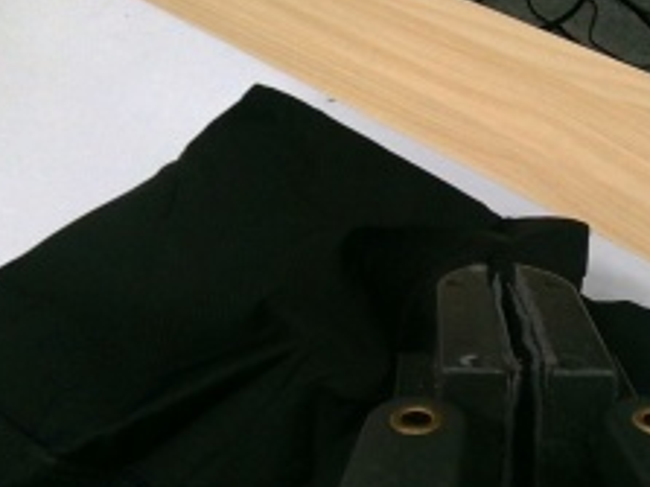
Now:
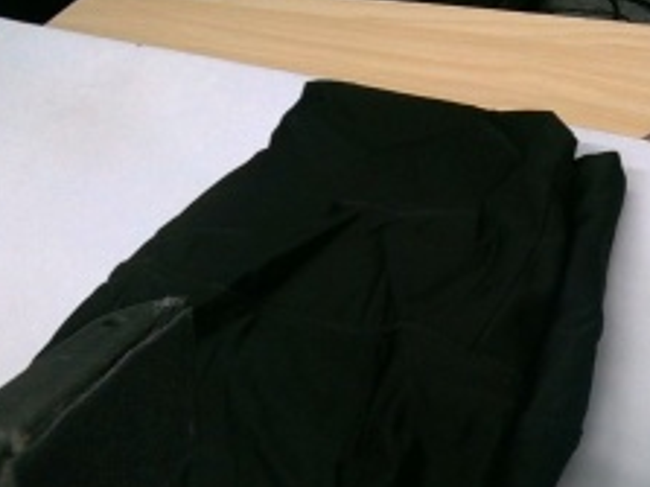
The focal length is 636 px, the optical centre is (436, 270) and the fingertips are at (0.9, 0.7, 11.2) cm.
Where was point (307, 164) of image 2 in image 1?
[233, 216]
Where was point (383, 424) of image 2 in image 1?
out of view
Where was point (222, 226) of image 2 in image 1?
[79, 314]
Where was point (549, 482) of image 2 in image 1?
out of view
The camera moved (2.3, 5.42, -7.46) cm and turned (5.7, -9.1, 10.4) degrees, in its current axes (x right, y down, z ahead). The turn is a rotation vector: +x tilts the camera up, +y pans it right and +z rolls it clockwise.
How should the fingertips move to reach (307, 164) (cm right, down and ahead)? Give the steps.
In image 1: (233, 216)
Lens distortion: small
Corrected for the turn = (233, 216) rotated by (-5.7, 9.1, -10.4) degrees = (339, 307)
Shift in y = 307 − 164 = 143 px
Pixels from centre = 307 − 270 = 37 px
Depth = (focal length × move down − pixels from centre × move ahead) ÷ shift = (636 × 5.42 − 37 × (-7.46)) ÷ 143 = (3447.12 − (-276.02)) ÷ 143 = 3723.14 ÷ 143 = 26.0 cm
Right of the camera = (x − centre x) × depth ÷ focal length = (307 − 436) × 26.0 ÷ 636 = -5.3 cm
Down from the camera = (y − centre y) × depth ÷ focal length = (164 − 270) × 26.0 ÷ 636 = -4.3 cm
From the fingertips = (right, down, depth) − fingertips = (-5.3, -4.3, 26.0) − (0.9, 0.7, 11.2) = (-6.2, -5.0, 14.8) cm
Would the fingertips close on that exact spot? no
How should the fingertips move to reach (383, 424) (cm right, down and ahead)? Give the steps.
In image 1: out of view, so can't triangulate
Estimated depth ≈ 16.3 cm
Right of the camera = (x − centre x) × depth ÷ focal length = (383 − 436) × 16.3 ÷ 636 = -1.4 cm
Down from the camera = (y − centre y) × depth ÷ focal length = (424 − 270) × 16.3 ÷ 636 = 3.9 cm
From the fingertips = (right, down, depth) − fingertips = (-1.4, 3.9, 16.3) − (0.9, 0.7, 11.2) = (-2.3, 3.2, 5.1) cm
Would the fingertips close on that exact spot? no
